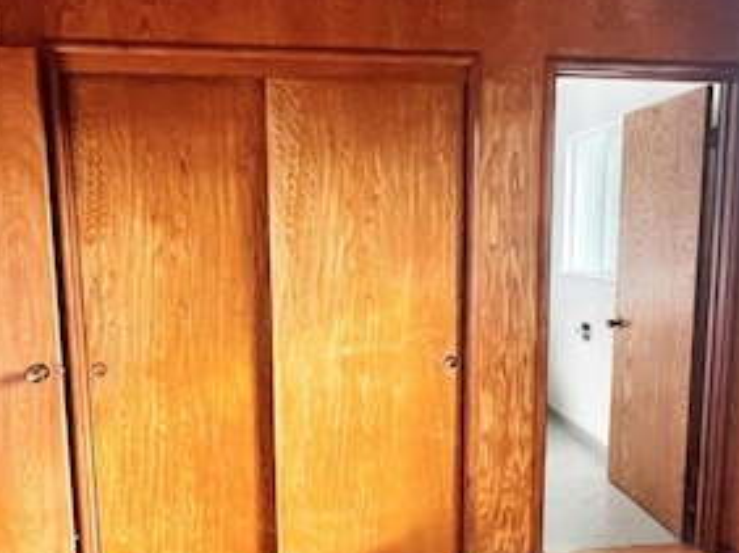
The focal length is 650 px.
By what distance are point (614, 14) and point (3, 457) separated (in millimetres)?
2531

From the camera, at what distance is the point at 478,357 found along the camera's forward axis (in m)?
2.32

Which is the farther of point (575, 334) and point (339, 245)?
point (575, 334)

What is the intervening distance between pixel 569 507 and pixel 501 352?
1.10 m

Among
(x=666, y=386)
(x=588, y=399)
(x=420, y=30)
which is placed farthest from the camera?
(x=588, y=399)

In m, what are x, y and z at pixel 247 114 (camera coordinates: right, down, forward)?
(-0.40, -0.53, 2.25)

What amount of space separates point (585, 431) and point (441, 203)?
2.24m

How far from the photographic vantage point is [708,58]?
7.51ft

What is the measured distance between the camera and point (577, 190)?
13.5 feet

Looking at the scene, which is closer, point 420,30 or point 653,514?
point 420,30

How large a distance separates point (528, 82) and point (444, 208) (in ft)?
1.69

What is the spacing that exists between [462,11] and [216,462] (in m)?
1.80

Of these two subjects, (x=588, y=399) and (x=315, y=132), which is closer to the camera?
(x=315, y=132)

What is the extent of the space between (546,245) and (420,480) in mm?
986

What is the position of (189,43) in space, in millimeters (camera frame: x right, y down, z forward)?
(-562, -733, 2162)

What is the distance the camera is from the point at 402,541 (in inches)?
93.4

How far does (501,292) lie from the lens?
7.57 ft

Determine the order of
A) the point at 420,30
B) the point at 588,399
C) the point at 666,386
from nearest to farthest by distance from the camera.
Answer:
the point at 420,30 < the point at 666,386 < the point at 588,399

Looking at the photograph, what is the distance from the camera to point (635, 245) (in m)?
2.89

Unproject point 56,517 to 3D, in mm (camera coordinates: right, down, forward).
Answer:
(-1042, 822, 2177)

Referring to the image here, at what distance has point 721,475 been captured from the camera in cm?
239

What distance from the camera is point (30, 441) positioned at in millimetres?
2141

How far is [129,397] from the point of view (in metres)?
2.29
